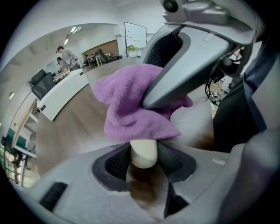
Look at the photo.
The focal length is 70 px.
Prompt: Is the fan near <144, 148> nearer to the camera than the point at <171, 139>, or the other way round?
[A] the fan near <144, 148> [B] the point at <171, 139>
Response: A

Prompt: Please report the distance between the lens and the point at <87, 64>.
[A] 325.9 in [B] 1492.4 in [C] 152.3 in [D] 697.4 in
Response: C

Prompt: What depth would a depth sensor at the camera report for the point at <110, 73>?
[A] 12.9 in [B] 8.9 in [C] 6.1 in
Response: A

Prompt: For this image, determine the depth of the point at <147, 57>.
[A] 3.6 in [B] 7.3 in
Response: A

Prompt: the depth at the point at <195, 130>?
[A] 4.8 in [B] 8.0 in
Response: A

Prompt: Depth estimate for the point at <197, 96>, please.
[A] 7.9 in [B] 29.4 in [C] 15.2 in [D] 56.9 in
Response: A

